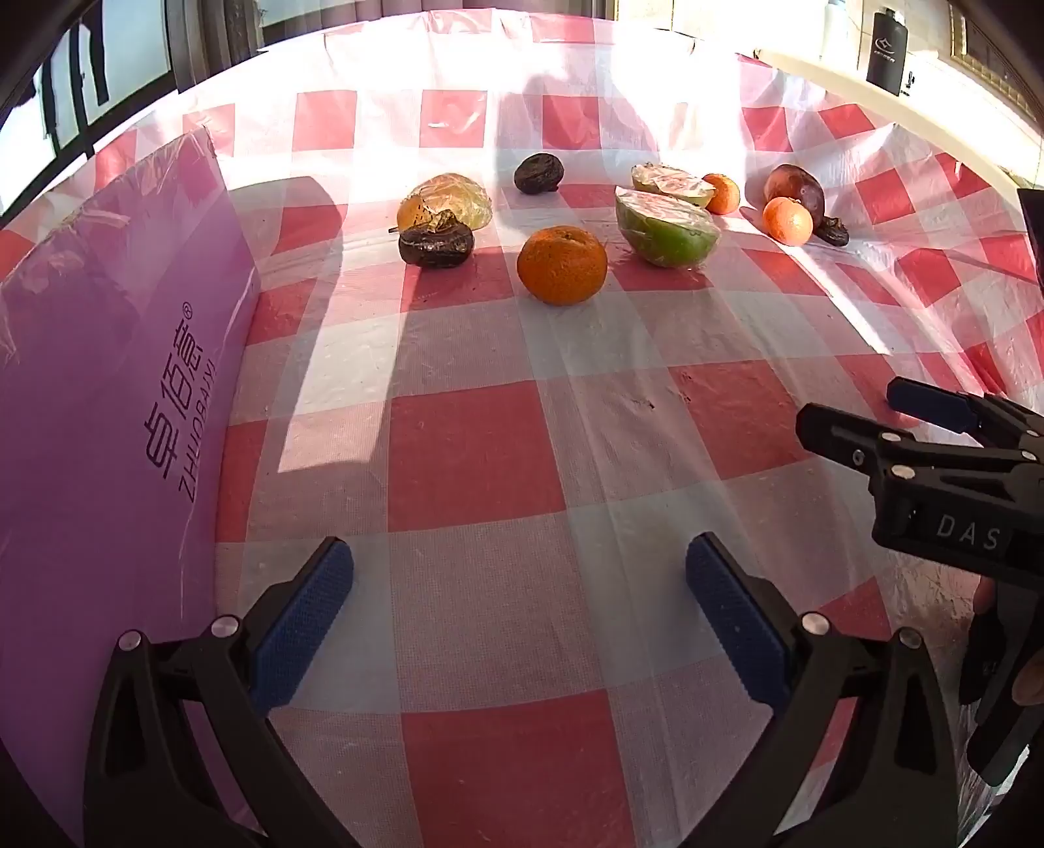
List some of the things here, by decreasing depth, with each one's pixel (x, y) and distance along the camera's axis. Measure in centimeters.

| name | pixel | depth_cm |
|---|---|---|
| dark dried fruit | [830, 230] | 25.8 |
| brown round fruit | [726, 199] | 25.4 |
| dark dried fruit | [539, 173] | 25.3 |
| brown round fruit | [791, 181] | 24.0 |
| green cut fruit | [659, 179] | 23.8 |
| peeled citrus fruit | [789, 222] | 23.0 |
| peeled citrus fruit | [468, 200] | 21.8 |
| dark dried fruit | [442, 242] | 19.3 |
| green cut fruit | [666, 231] | 18.0 |
| peeled citrus fruit | [560, 265] | 16.3 |

